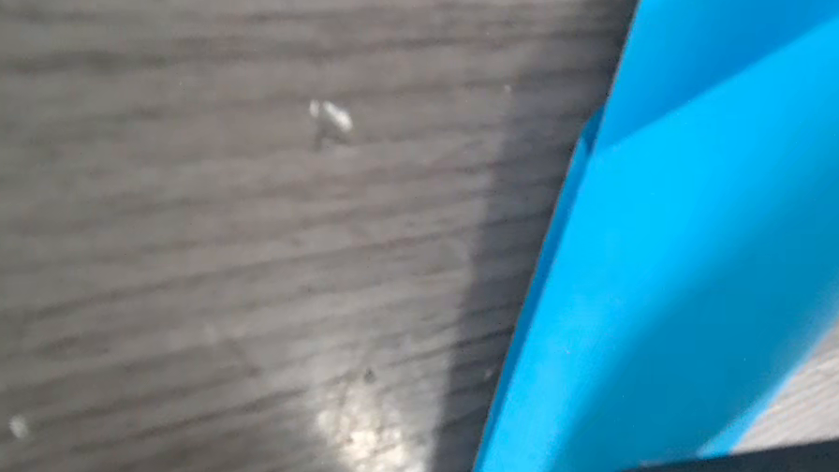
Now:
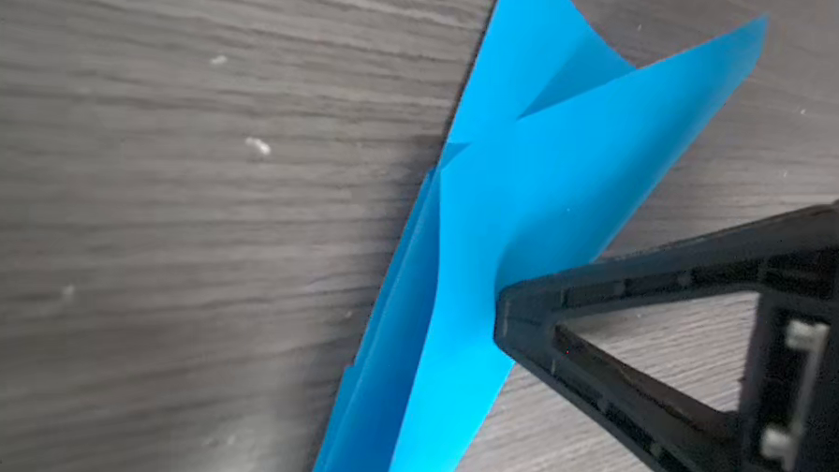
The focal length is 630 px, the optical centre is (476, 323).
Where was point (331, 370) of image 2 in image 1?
[462, 456]
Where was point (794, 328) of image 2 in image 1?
moved
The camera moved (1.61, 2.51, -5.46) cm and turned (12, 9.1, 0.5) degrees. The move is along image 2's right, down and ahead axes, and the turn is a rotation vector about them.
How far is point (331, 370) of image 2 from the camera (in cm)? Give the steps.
In image 1: (462, 456)
Lens distortion: small, but non-square pixels can throw off triangulation
Depth by eye ≈ 13.4 cm
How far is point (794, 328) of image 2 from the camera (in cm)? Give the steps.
In image 1: it moved, so can't triangulate
Depth by eye ≈ 11.9 cm
